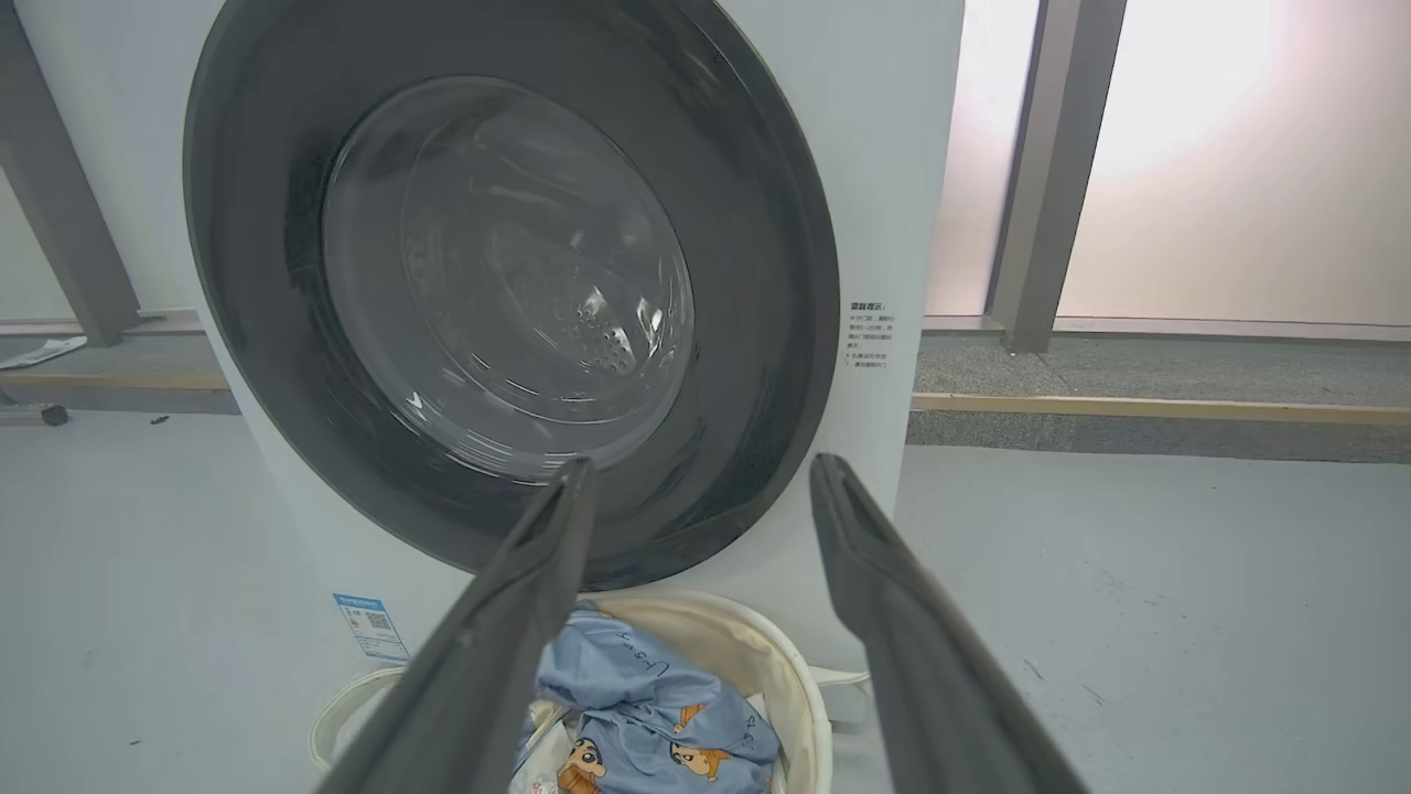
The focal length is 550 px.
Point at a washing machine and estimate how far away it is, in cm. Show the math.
Position in the image: (560, 211)
Endpoints: (207, 321), (919, 333)
Apparent size = sqrt((919 - 207)^2 + (333 - 321)^2) = 712 px
Actual size: about 54.6 cm
Depth = focal length * actual size / apparent size = 550 * 54.6 / 712 = 42.2 cm
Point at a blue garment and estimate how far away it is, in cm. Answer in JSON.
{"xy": [674, 735], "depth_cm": 39.9}
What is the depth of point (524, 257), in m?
0.434
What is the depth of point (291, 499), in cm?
55.1
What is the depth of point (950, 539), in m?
0.851
